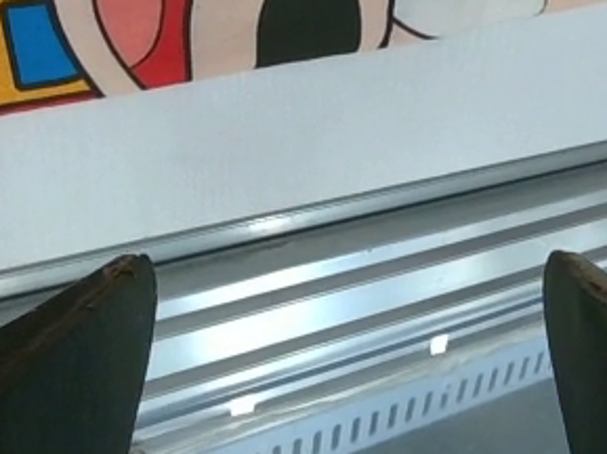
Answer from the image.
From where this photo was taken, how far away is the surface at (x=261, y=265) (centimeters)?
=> I'd say 33.8 centimeters.
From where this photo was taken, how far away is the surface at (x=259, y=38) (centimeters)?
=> I'd say 27.7 centimeters.
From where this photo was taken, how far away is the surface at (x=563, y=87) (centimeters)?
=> I'd say 36.3 centimeters.
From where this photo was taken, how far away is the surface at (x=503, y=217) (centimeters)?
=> I'd say 39.1 centimeters.
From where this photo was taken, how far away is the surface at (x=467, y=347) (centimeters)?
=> I'd say 42.7 centimeters.
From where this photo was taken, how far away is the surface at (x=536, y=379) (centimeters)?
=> I'd say 47.9 centimeters.
